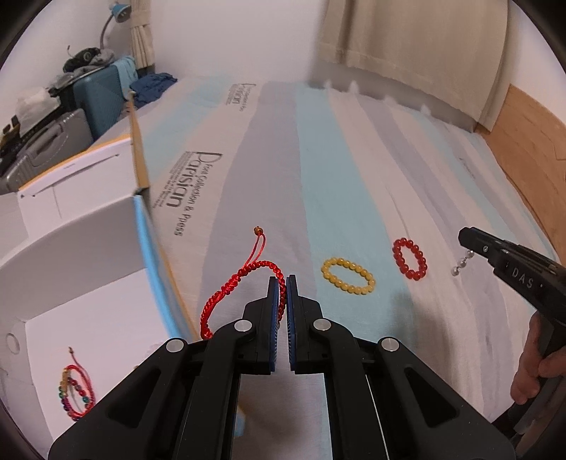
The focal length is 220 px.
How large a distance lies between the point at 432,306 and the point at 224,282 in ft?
1.026

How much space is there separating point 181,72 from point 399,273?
1274 mm

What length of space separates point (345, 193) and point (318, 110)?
49.0 centimetres

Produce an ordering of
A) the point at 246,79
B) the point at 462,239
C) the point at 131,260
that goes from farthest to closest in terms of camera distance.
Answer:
the point at 246,79
the point at 131,260
the point at 462,239

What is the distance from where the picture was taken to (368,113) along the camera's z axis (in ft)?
2.574

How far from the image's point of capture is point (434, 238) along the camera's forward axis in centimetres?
36.5

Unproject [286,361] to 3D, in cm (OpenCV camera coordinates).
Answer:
(0.5, 14.3, 21.2)

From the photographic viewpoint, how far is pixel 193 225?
0.324 metres

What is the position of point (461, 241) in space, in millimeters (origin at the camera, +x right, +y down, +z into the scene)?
(177, 9, 160)

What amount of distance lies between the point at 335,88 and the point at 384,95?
0.291 meters

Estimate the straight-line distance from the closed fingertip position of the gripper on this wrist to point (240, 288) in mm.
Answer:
148

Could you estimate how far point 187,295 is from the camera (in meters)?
0.248

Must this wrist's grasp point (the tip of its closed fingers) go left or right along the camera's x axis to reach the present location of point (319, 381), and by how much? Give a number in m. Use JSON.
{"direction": "right", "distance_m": 0.043}

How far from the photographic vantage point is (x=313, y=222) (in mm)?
360

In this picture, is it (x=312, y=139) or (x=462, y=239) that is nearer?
(x=462, y=239)

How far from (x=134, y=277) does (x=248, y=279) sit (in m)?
0.165

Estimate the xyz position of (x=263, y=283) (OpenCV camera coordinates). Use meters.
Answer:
(-0.024, 0.065, 0.273)

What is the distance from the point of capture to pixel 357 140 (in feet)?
1.999

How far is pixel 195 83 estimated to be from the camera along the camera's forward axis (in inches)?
31.52

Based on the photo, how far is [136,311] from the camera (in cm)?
22.1

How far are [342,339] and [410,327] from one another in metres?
0.258

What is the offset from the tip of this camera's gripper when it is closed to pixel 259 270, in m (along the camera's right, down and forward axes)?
(-0.030, 0.015, 0.154)

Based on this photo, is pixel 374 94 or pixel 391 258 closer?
pixel 391 258

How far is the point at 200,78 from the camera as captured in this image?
834 mm

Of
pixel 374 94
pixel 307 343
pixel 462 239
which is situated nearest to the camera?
pixel 307 343

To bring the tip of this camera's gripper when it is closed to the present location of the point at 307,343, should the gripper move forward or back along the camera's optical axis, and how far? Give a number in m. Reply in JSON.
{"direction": "back", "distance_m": 0.061}

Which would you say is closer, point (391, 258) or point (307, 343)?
point (307, 343)
